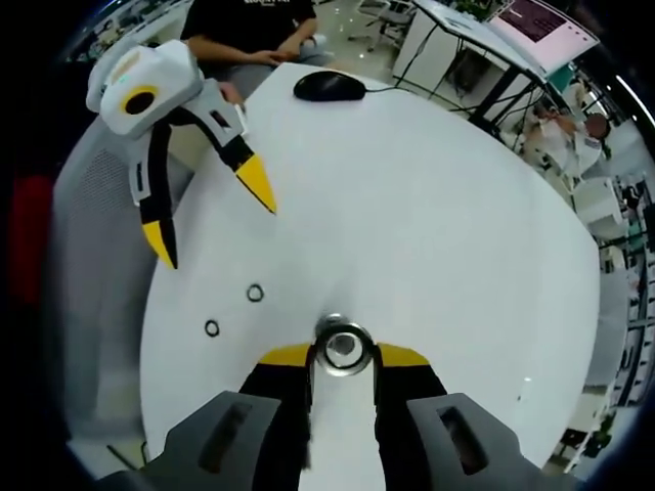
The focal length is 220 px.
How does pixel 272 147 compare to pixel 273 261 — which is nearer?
pixel 273 261

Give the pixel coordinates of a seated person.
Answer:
[257,25]

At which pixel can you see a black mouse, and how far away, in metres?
(330, 86), 0.256 metres

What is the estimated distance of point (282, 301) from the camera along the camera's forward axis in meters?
0.21

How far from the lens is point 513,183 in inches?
11.56

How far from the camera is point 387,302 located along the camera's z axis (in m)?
0.23

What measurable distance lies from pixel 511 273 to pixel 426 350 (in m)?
0.19

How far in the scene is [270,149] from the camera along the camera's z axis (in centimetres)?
24.8

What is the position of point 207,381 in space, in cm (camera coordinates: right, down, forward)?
(-14.6, 15.0, 18.3)

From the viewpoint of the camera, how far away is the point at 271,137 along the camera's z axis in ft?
0.83

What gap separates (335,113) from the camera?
0.27m

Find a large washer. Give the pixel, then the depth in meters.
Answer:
(340, 347), 0.145 meters

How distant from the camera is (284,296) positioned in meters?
0.21

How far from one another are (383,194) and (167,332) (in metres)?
0.31

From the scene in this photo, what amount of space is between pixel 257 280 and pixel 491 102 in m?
0.82

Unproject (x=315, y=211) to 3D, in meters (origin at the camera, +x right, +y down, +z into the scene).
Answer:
(-0.021, -0.043, 0.237)

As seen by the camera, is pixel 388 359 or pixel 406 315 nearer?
pixel 388 359

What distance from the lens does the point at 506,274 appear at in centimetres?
25.2

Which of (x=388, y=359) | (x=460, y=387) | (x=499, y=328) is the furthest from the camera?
(x=499, y=328)

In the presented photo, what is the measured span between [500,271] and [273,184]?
13.18 inches
